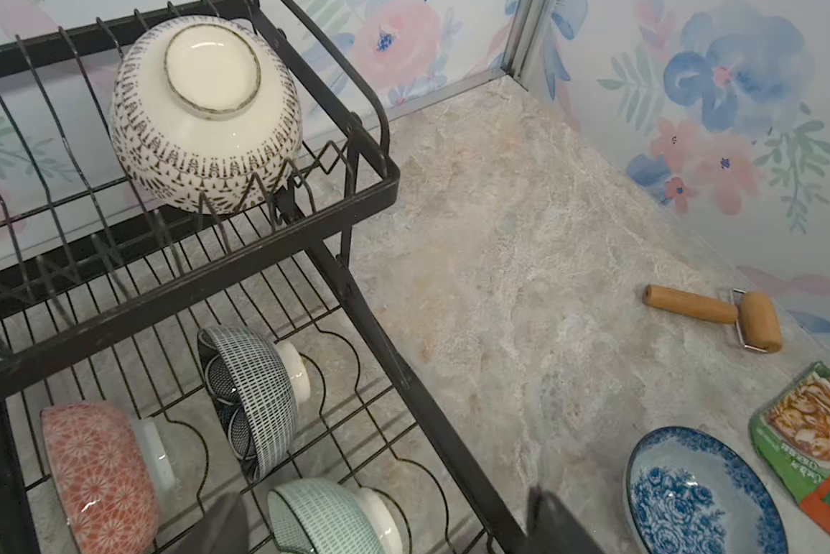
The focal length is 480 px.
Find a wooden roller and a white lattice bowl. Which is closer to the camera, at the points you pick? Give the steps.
Wooden roller: at (752, 317), depth ≈ 51.1 cm
White lattice bowl: at (207, 105), depth ≈ 25.3 cm
Comparison: 25.3 < 51.1
Answer: white lattice bowl
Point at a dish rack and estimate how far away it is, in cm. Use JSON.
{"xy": [92, 321], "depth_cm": 19.6}
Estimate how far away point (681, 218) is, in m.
0.681
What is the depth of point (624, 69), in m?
0.668
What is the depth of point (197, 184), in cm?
26.9
